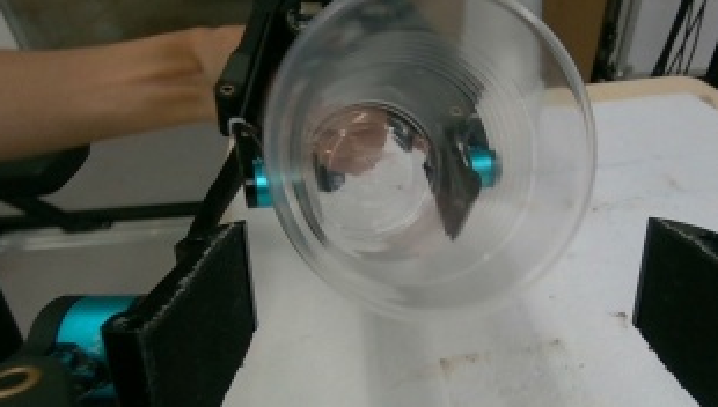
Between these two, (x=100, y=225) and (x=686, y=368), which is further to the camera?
(x=100, y=225)

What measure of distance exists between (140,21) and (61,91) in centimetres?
215.7

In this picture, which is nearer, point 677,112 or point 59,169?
point 59,169

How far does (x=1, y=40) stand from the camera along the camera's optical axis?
231.5 centimetres

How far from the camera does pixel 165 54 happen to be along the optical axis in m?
0.324

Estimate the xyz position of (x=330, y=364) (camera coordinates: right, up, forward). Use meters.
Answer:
(-0.017, -0.095, 0.295)

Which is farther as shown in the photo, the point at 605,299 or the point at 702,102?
the point at 702,102

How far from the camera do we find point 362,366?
0.956 feet

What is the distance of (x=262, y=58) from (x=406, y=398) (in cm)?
18.8

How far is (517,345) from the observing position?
29.1cm

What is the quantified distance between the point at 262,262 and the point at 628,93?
48.8 cm

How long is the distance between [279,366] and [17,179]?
1.004 feet

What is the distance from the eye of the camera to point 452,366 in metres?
0.284

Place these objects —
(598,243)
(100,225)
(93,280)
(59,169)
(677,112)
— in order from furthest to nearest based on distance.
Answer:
1. (100,225)
2. (93,280)
3. (677,112)
4. (59,169)
5. (598,243)

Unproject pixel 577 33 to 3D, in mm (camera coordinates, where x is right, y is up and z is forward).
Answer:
(858, 666, 1943)

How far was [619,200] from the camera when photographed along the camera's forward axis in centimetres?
40.1

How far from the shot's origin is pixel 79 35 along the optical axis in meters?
2.282

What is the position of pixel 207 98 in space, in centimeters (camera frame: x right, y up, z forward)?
(-9.5, 6.6, 32.8)

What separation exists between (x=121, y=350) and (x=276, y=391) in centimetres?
23.6

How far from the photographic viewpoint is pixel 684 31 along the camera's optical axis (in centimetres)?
118.6

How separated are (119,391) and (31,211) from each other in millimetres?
1814

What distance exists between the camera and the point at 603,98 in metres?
0.584

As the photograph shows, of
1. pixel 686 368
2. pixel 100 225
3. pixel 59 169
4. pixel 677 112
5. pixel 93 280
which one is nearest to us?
pixel 686 368
